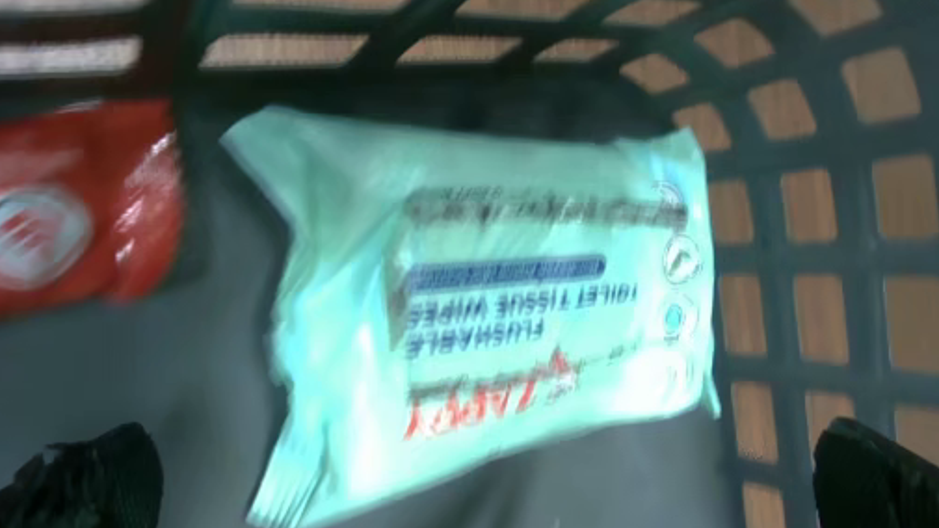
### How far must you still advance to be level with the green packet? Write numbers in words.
Forty-one millimetres.

